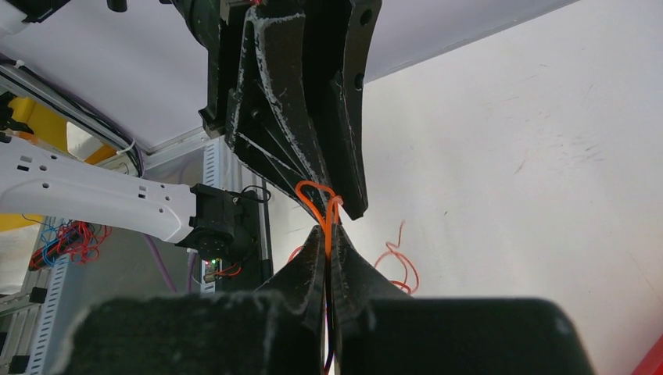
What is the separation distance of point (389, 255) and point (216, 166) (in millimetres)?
397

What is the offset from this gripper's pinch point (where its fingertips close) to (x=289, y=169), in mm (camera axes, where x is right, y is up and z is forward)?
(-24, 30, 52)

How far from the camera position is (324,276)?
0.307ft

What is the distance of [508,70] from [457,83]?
0.08m

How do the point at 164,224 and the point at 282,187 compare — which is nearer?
the point at 282,187

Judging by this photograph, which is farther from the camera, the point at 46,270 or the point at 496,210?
the point at 46,270

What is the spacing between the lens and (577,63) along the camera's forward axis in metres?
0.51

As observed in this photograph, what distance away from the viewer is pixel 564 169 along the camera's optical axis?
449 millimetres

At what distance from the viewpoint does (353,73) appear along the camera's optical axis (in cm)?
17.8

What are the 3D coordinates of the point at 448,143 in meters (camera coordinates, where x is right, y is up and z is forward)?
(0.181, 0.074, 0.524)

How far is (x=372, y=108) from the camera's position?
60.8 centimetres

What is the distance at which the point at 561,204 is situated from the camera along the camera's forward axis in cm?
43.1

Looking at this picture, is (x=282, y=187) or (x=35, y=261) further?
(x=35, y=261)

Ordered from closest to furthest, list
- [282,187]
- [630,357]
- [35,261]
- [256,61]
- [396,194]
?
[256,61] < [282,187] < [630,357] < [396,194] < [35,261]

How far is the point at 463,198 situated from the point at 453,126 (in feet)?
0.42

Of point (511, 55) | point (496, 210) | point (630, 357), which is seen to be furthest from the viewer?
point (511, 55)

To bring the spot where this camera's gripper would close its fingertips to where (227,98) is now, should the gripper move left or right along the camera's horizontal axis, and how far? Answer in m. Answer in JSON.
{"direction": "left", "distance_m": 0.056}

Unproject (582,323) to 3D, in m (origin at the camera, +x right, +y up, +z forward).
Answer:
(0.278, -0.148, 0.370)

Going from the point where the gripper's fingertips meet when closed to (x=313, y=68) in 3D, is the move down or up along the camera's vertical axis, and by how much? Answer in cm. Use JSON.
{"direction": "up", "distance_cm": 8.0}

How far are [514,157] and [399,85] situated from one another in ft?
0.78

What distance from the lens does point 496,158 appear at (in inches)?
19.22

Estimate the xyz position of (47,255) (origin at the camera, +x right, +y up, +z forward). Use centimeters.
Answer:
(-59.6, -13.5, 69.9)

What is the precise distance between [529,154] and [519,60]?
180mm

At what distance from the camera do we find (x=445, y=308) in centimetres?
3.2

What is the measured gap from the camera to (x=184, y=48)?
589 mm

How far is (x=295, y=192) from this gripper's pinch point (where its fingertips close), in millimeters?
62

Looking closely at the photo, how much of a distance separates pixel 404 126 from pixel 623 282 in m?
0.35
